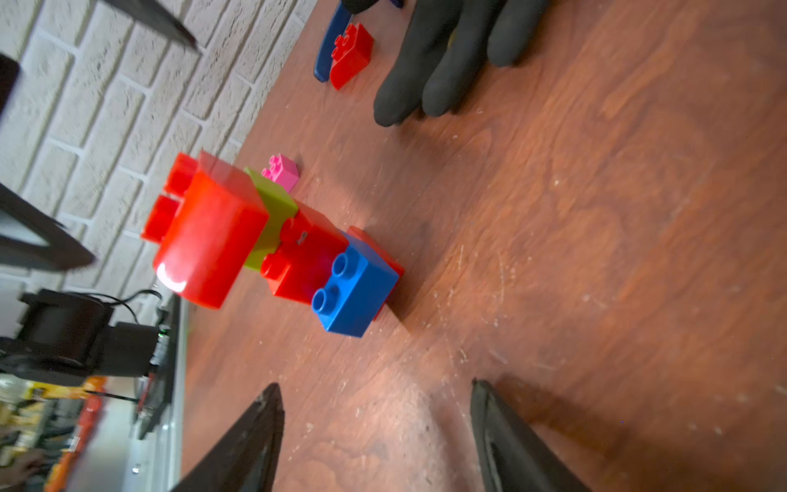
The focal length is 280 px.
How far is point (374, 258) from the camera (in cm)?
11.8
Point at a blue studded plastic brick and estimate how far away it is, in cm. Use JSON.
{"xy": [353, 294], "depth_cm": 10.8}
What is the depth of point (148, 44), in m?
0.471
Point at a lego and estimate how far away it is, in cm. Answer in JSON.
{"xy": [351, 55], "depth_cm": 24.6}
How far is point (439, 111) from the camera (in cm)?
14.1
